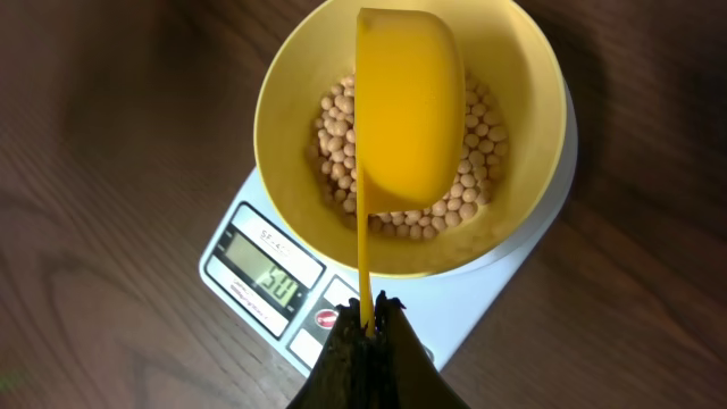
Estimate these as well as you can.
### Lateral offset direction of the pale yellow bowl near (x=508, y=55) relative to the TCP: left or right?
right

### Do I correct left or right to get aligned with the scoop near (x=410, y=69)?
right

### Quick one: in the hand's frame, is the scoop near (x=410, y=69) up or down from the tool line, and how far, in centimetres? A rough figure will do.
up by 6 centimetres

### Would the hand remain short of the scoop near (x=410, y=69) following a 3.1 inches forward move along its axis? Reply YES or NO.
NO

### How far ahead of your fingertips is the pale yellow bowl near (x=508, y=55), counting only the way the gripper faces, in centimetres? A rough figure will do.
about 8 centimetres

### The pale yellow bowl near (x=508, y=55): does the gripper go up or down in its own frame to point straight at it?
up

